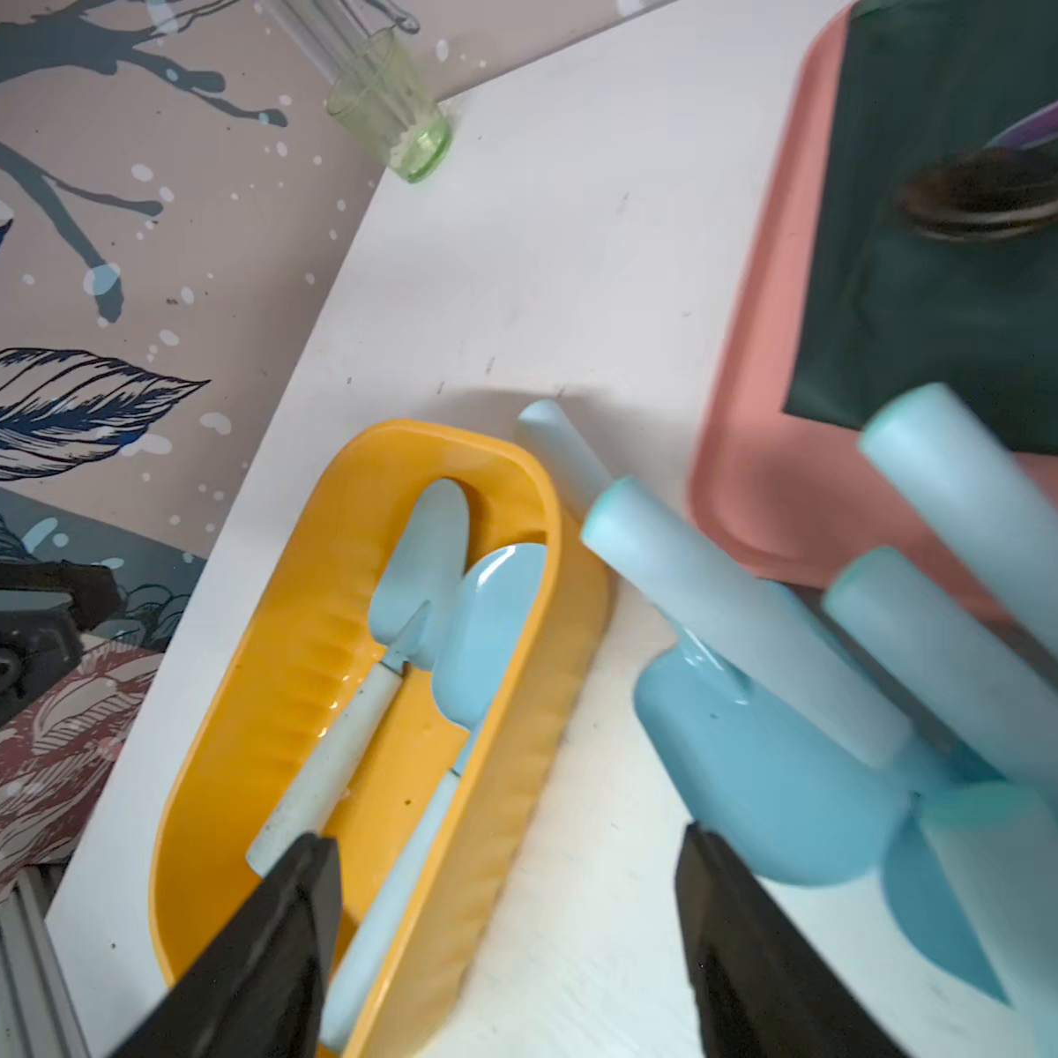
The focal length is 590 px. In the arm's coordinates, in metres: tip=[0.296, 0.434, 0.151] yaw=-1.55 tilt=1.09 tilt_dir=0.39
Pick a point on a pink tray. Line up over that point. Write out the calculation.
Pink tray: at (783, 490)
Where the gripper would land: (739, 871)
Offset right in the image ≈ 0.039 m
Offset up in the image ≈ 0.120 m
Image right, in the arm's axes = (cos(yaw), sin(yaw)) = (cos(-1.55), sin(-1.55)) = (0.021, -1.000)
Image up, in the arm's axes = (-sin(yaw), cos(yaw)) = (1.000, 0.021)
Move = offset right × image right + offset up × image up = 0.039 × (0.021, -1.000) + 0.120 × (1.000, 0.021) = (0.121, -0.036) m
Goal = tip + move = (0.296, 0.434) + (0.121, -0.036) = (0.417, 0.398) m
Length of the move = √(0.121² + (-0.036)²) = 0.126 m
Lined up already (within 0.02 m)? 0.126 ≥ 0.02, so no
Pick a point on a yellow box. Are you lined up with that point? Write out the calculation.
Yellow box: at (307, 651)
Where the gripper would land: (739, 871)
Offset right in the image ≈ -0.201 m
Offset up in the image ≈ 0.095 m
Image right, in the arm's axes = (cos(yaw), sin(yaw)) = (cos(-1.55), sin(-1.55)) = (0.021, -1.000)
Image up, in the arm's axes = (-sin(yaw), cos(yaw)) = (1.000, 0.021)
Move = offset right × image right + offset up × image up = -0.201 × (0.021, -1.000) + 0.095 × (1.000, 0.021) = (0.091, 0.203) m
Goal = tip + move = (0.296, 0.434) + (0.091, 0.203) = (0.387, 0.637) m
Length of the move = √(0.091² + 0.203²) = 0.222 m
Lined up (within 0.02 m)? 0.222 ≥ 0.02, so no
